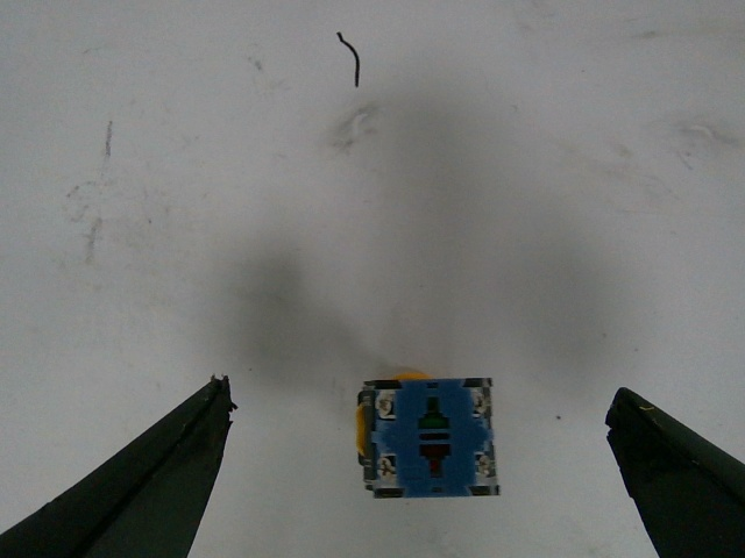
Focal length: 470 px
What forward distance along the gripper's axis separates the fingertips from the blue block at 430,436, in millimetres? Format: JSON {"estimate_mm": 5}
